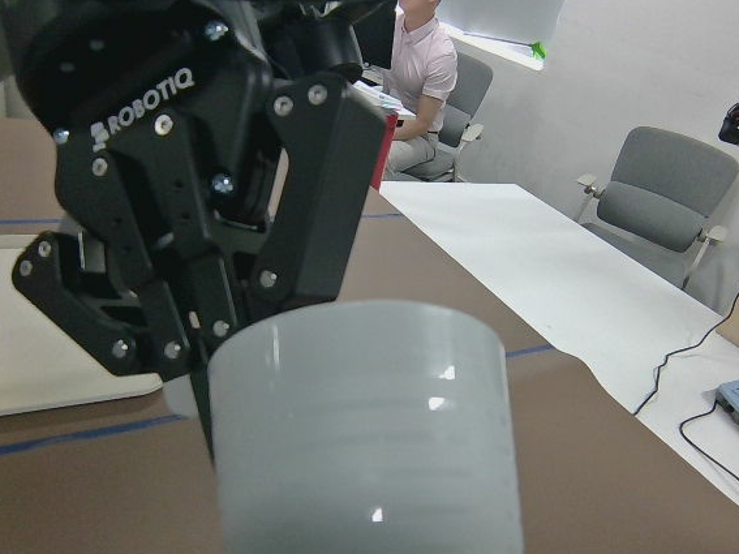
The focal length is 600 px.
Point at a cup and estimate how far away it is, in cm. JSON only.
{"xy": [364, 437], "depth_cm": 12.5}
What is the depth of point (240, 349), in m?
0.138
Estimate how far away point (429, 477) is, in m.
0.125
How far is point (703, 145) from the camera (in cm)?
240.2
